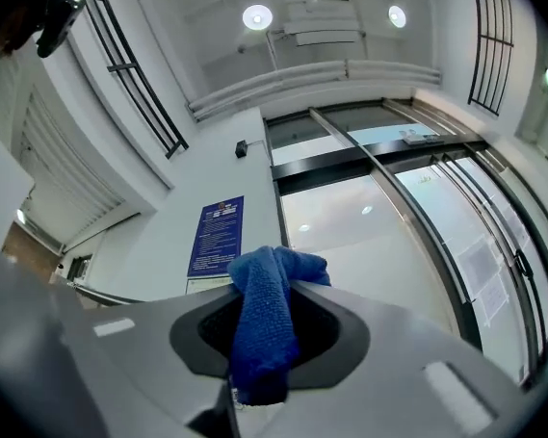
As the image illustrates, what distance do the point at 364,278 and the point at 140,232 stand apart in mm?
1705

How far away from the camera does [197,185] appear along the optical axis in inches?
42.94

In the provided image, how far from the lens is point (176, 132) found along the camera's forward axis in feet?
5.347

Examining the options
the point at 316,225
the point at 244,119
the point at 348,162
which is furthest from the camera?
the point at 244,119

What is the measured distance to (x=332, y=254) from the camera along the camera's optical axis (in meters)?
0.859

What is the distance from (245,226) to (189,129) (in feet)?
8.380

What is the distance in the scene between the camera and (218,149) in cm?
140.7

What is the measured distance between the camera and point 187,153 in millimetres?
1712

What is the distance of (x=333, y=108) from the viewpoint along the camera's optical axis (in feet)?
7.214

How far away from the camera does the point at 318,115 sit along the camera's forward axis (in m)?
1.937

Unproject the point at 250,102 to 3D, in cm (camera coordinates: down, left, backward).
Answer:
(-212.6, 42.8, -218.4)

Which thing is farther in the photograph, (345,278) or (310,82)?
(310,82)

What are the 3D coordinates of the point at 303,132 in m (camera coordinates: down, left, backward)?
(-1.355, -0.469, -2.029)

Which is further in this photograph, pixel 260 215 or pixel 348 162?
pixel 348 162

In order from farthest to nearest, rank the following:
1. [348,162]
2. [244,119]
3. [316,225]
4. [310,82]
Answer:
1. [310,82]
2. [244,119]
3. [348,162]
4. [316,225]

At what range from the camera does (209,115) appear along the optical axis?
2.307 metres

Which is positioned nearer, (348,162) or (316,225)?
(316,225)

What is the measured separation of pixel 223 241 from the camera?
27.41 inches

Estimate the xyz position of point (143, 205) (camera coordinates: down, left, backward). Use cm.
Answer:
(-10.5, 115.7, -102.5)

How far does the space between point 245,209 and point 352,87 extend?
310.2cm

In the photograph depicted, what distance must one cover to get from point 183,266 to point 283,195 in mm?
924

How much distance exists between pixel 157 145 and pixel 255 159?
0.976m

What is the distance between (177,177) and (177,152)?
853 millimetres
